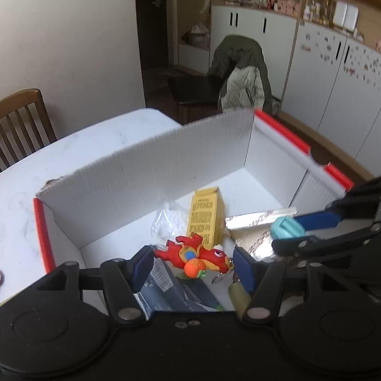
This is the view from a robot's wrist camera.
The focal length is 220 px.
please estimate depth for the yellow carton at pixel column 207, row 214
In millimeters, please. Estimated at 234 mm.
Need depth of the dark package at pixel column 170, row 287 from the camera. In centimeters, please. Around 16.6 cm.
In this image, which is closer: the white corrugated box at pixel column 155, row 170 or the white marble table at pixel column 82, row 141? The white corrugated box is in front.
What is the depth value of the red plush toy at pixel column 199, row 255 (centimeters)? Roughly 15.3 cm from the viewpoint.
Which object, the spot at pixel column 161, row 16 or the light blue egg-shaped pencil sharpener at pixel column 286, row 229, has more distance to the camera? I think the spot at pixel column 161, row 16.
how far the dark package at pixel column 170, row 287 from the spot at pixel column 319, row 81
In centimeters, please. Somewhere around 178.1 cm.
